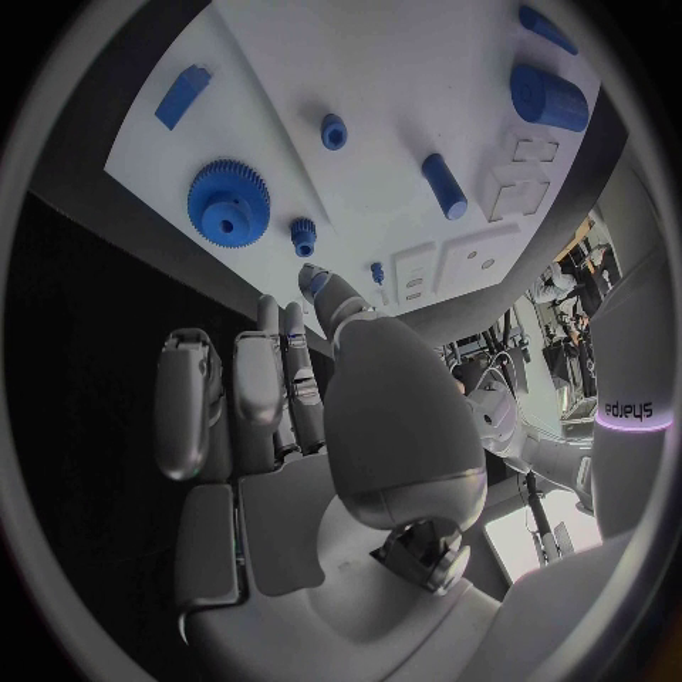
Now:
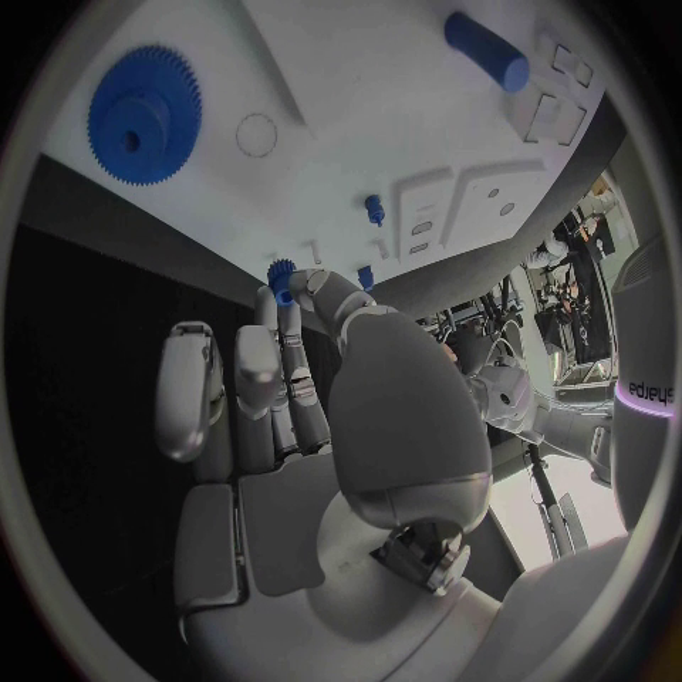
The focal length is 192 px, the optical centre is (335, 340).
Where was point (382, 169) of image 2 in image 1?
[383, 248]
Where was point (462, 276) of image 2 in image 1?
[458, 315]
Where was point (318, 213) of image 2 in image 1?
[338, 274]
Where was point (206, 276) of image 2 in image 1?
[249, 306]
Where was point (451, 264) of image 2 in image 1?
[446, 306]
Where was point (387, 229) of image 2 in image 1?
[387, 284]
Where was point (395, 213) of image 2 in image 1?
[393, 274]
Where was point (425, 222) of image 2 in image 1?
[417, 278]
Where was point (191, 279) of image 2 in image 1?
[237, 306]
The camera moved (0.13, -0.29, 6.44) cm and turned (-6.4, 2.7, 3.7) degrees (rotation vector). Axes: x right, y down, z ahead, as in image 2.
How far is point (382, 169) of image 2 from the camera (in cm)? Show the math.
In image 1: (383, 248)
Lens distortion: too large to triangulate
Estimated depth: about 11.1 cm
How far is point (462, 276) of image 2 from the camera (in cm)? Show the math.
In image 1: (458, 315)
Lens distortion: too large to triangulate
Estimated depth: about 35.7 cm
